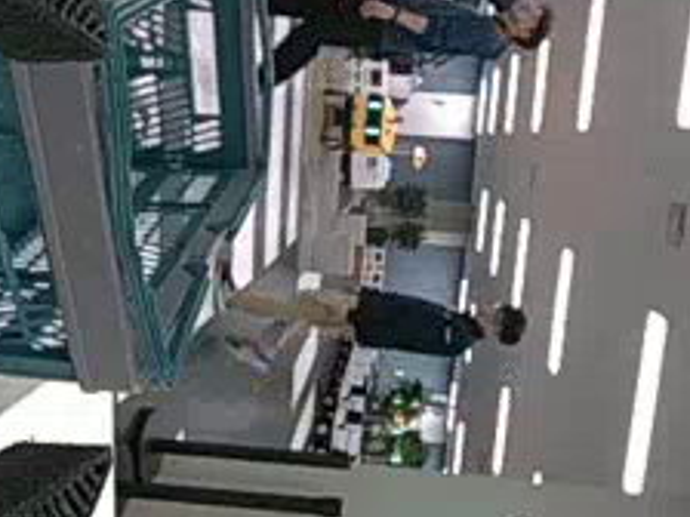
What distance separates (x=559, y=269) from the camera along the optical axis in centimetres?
678.7

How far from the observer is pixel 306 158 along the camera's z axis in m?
6.413

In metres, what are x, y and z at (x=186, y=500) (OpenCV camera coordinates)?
(-0.573, 0.878, 2.438)

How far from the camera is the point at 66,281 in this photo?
1.047 feet

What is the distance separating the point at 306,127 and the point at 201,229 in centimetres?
588.9

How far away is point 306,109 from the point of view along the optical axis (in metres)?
6.172

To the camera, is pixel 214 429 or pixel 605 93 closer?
pixel 214 429

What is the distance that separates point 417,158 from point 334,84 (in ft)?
9.277

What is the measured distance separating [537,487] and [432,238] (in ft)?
24.972

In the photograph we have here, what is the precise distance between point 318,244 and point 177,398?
12.256ft

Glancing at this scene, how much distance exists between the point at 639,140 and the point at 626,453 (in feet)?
7.238

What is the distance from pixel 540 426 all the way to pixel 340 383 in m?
4.078

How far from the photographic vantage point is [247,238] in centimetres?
450.3

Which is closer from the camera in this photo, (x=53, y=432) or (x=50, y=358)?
(x=50, y=358)

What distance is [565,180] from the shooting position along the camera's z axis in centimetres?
679.7

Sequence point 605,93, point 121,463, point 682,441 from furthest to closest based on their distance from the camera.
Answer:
point 605,93, point 682,441, point 121,463

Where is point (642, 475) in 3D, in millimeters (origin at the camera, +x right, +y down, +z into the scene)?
(1888, 1380, 4185)

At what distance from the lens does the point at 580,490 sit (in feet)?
10.175

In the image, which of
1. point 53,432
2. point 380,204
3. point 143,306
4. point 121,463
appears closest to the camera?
point 143,306

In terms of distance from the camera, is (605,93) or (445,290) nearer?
(605,93)

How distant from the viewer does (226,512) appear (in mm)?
2627

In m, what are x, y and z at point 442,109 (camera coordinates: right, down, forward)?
(1.500, -2.304, 10.232)

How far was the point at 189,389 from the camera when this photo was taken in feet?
11.275
